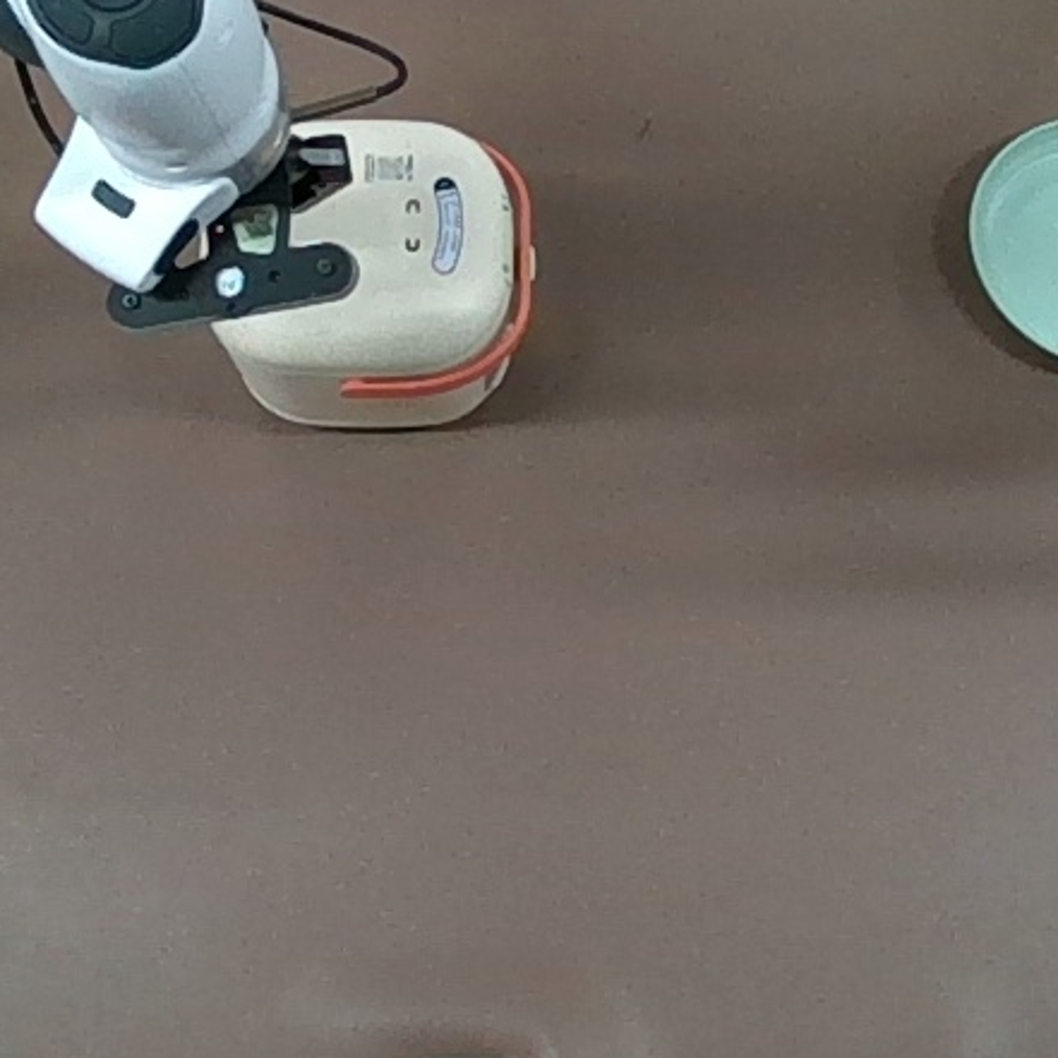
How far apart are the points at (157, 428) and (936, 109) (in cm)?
62.8
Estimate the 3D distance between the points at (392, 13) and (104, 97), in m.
0.67
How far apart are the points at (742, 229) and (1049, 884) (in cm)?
48.4
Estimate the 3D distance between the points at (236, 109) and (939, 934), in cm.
70.2
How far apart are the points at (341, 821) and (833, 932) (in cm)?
31.9
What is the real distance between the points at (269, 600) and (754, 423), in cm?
36.0
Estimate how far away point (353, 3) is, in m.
1.24
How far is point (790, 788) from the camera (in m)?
1.02
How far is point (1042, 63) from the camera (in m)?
1.21
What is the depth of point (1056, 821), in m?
1.01
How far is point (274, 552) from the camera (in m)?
1.09
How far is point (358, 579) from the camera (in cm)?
108.0
